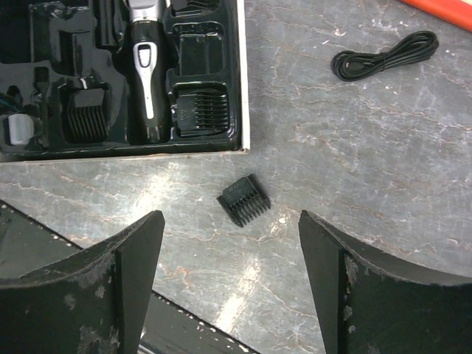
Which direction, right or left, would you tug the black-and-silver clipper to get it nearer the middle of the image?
Right
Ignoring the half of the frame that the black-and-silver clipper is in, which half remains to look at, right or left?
Right
